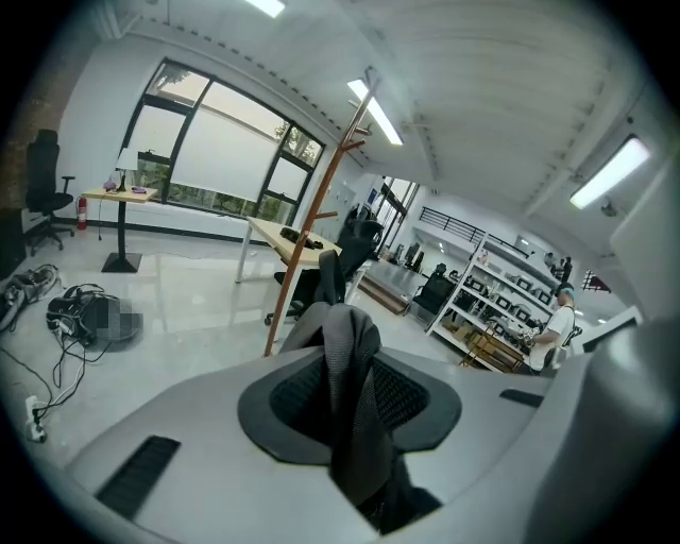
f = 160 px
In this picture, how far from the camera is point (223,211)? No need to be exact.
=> 236 cm
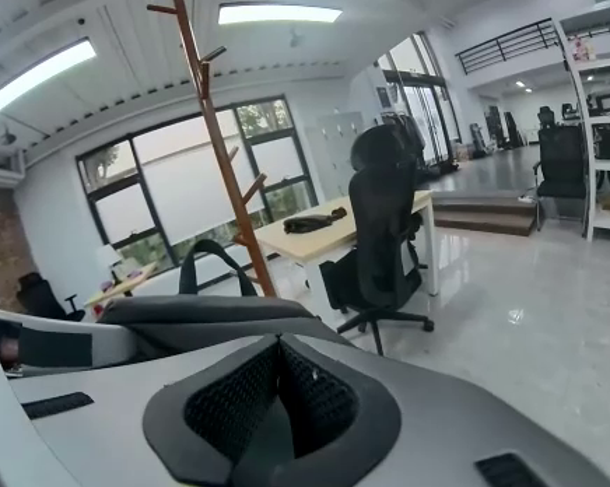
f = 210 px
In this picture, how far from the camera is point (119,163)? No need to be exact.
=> 212 cm
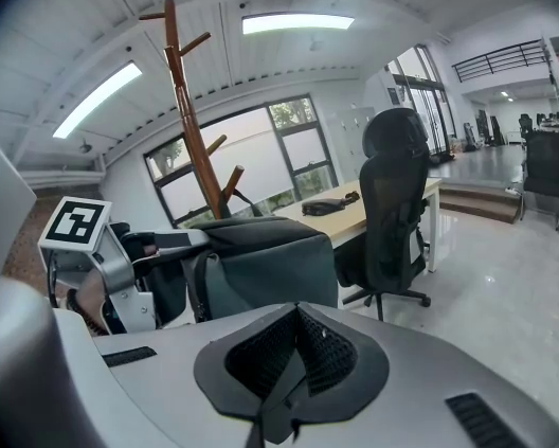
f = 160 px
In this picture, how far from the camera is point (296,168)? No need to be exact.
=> 296 cm
